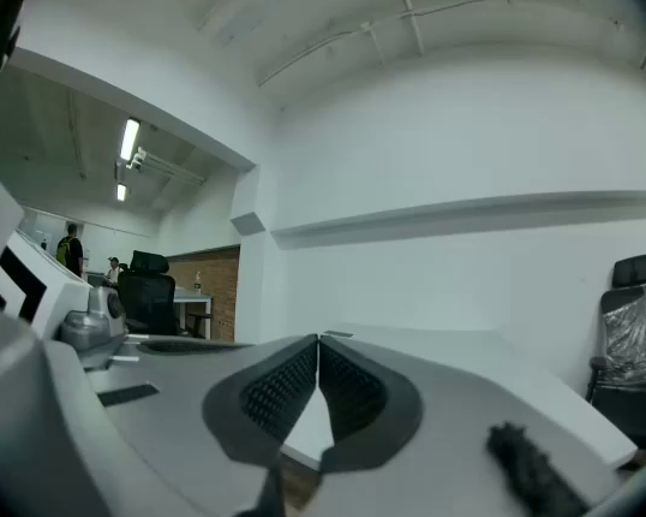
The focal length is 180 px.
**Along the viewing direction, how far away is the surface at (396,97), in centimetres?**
111.4 centimetres.

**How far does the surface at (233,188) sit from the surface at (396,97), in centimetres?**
224.8 centimetres.

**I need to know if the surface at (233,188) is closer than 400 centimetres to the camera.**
Yes.

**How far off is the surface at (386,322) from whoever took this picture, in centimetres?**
116.3 centimetres.

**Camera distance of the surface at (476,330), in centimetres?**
87.4 centimetres.

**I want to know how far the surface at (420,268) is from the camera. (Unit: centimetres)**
109.1 centimetres.

